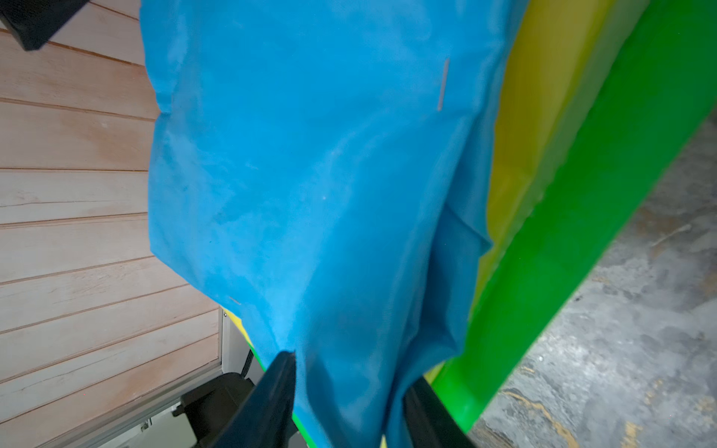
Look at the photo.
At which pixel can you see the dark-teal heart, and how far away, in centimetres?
can't see any dark-teal heart
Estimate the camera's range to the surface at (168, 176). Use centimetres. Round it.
18
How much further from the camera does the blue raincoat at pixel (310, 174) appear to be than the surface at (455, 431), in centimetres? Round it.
4
